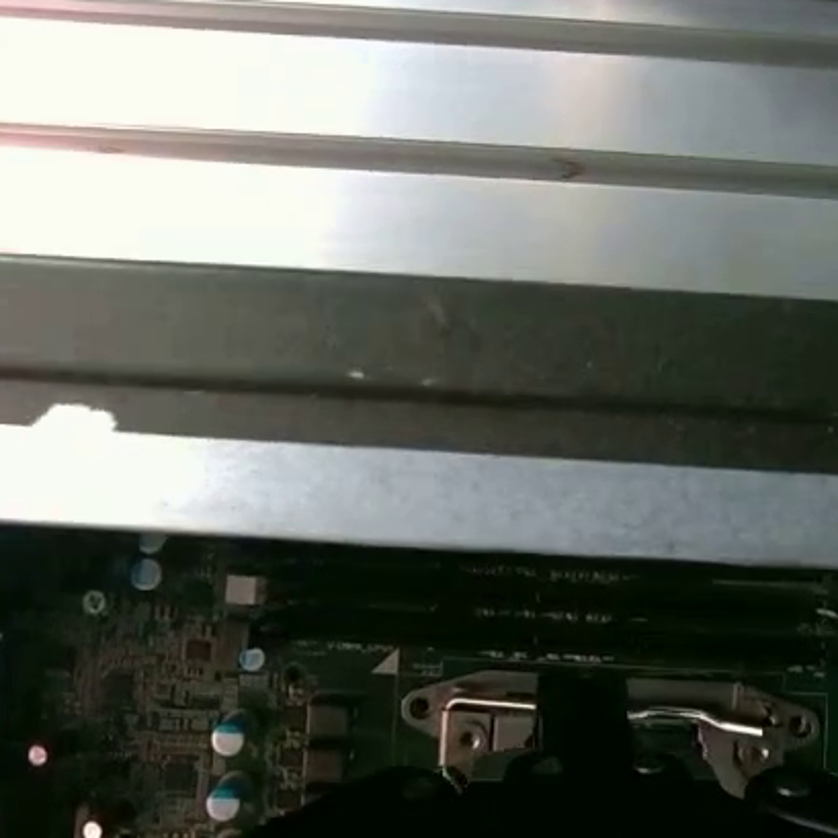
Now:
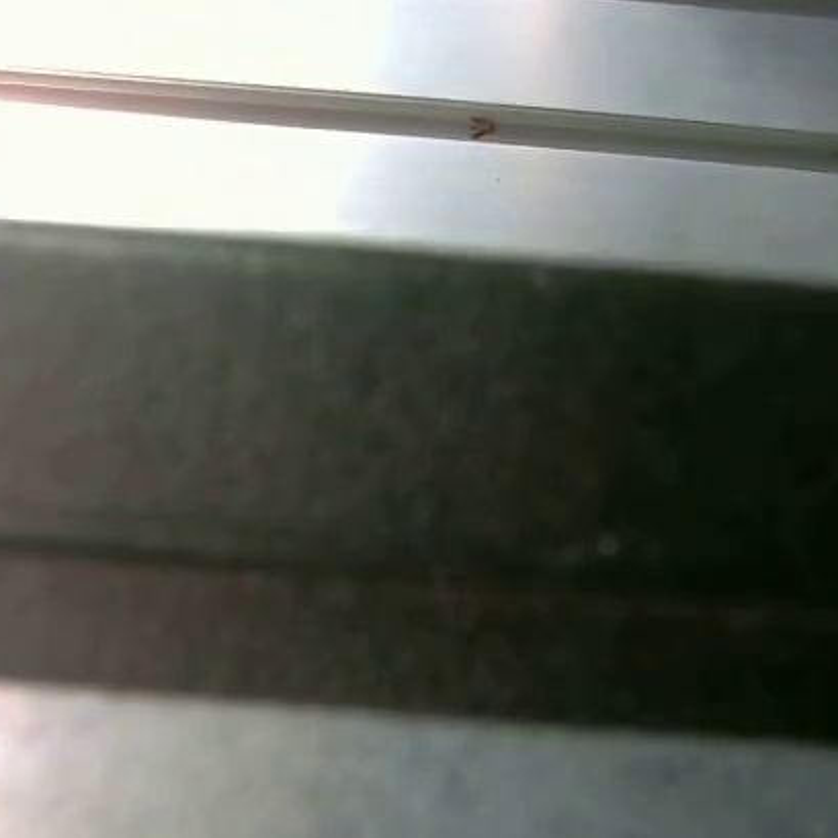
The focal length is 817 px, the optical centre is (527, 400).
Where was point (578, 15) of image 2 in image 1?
[656, 74]
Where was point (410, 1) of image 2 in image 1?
[510, 64]
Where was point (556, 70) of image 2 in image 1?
[637, 121]
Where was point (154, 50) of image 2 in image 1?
[292, 109]
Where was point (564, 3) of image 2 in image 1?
[643, 64]
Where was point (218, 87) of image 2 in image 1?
[348, 140]
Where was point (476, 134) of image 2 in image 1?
[567, 175]
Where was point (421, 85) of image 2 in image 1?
[522, 135]
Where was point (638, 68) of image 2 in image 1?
[706, 118]
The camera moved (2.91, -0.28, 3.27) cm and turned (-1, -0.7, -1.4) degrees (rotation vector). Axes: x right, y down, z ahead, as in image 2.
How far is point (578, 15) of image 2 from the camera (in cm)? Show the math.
Match in image 1: (656, 74)
Lens distortion: small
With the camera's turn undone = (656, 74) rotated by (1, 0.7, 1.4) degrees = (675, 60)
Disparity in x = 675 − 578 = 97 px
Pixels from centre = 675 − 527 = 148 px
Depth = (focal length × move right − pixels from centre × move ahead) ÷ disparity = (817 × 2.91 − 148 × 3.27) ÷ 97 = (2377.47 − 483.96) ÷ 97 = 1893.51 ÷ 97 = 19.5 cm
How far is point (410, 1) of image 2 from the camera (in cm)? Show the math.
Match in image 1: (510, 64)
Lens distortion: small
With the camera's turn undone = (510, 64) rotated by (1, 0.7, 1.4) degrees = (528, 47)
Disparity in x = 528 − 410 = 118 px
Pixels from centre = 528 − 527 = 1 px
Depth = (focal length × move right − pixels from centre × move ahead) ÷ disparity = (817 × 2.91 − 1 × 3.27) ÷ 118 = (2377.47 − 3.27) ÷ 118 = 2374.2 ÷ 118 = 20.1 cm
